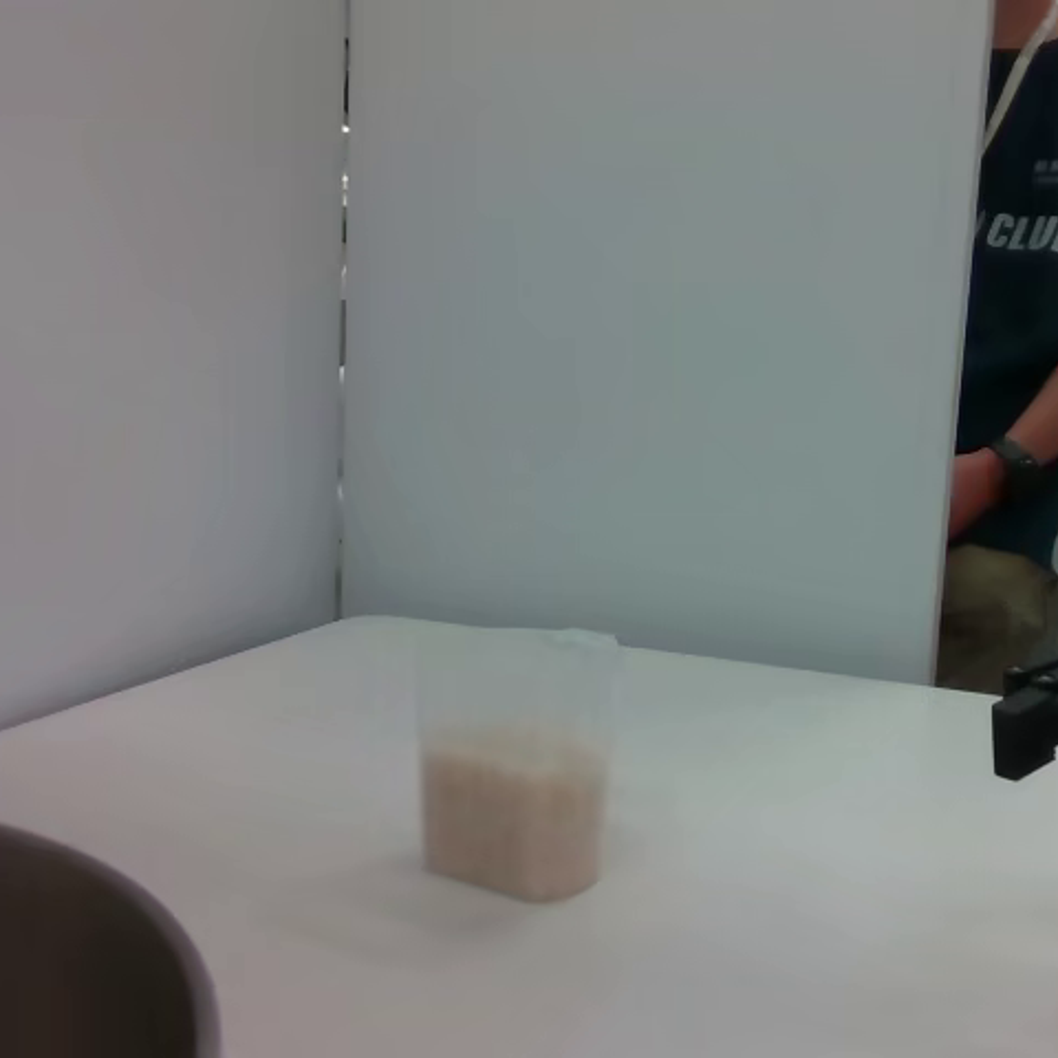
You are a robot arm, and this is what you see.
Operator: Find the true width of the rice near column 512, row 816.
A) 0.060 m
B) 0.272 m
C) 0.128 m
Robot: A
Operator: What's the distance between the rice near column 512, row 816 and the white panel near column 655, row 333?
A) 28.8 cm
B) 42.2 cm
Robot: B
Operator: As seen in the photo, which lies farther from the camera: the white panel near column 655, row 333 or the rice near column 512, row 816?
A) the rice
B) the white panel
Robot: B
